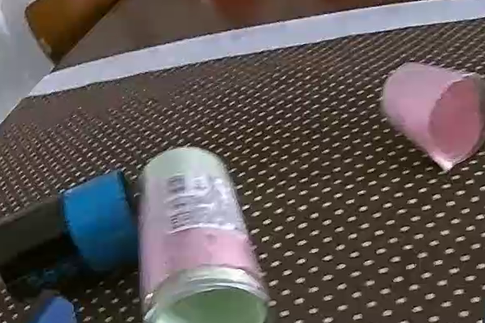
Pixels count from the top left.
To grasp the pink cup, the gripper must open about 0.087 m.
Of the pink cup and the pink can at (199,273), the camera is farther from the pink cup.
